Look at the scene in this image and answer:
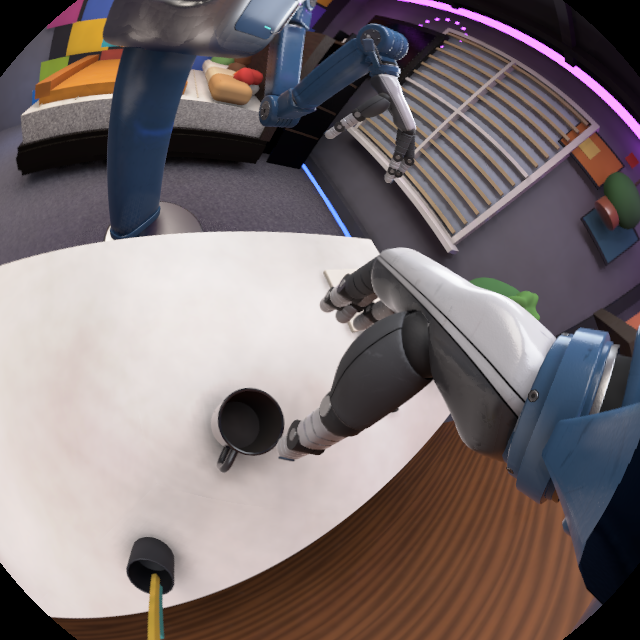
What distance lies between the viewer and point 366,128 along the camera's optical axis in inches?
70.20

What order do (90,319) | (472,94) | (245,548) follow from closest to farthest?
(245,548)
(90,319)
(472,94)

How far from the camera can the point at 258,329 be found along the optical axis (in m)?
0.459

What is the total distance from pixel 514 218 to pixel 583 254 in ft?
1.814

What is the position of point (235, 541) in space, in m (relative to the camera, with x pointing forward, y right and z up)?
(0.254, -0.135, -0.353)

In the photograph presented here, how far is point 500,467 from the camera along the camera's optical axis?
456 mm

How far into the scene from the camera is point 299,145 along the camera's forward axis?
211.0 cm

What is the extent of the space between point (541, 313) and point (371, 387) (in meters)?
1.781

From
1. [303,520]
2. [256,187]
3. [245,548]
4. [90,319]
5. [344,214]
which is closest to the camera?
[245,548]

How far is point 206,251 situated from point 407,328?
0.488 meters

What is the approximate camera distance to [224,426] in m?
0.340

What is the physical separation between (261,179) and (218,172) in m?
0.426

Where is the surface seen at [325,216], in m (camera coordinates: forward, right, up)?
(2.220, 0.054, 1.012)

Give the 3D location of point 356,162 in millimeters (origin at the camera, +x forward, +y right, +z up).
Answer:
(2058, 367, 1582)

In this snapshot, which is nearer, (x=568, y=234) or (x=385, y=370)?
(x=385, y=370)

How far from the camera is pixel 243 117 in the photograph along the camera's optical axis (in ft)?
4.506

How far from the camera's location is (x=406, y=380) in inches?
3.90

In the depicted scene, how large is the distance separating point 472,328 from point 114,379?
435 mm

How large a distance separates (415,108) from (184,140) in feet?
6.173

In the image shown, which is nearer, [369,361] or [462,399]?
[462,399]

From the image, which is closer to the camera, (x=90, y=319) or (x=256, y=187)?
(x=90, y=319)

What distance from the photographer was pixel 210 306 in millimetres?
424

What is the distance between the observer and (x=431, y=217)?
148.9 cm
